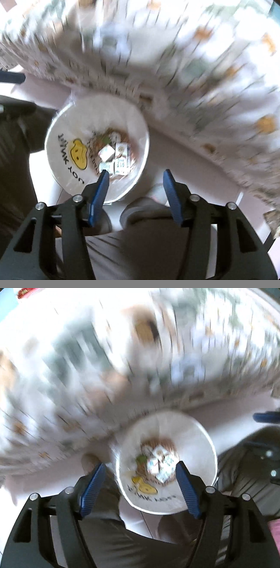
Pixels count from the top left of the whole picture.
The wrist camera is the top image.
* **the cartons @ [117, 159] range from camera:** 49.1 cm
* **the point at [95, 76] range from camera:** 21.8 cm
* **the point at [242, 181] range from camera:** 22.9 cm
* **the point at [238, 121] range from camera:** 9.7 cm
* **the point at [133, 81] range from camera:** 15.5 cm
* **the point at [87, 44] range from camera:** 11.4 cm
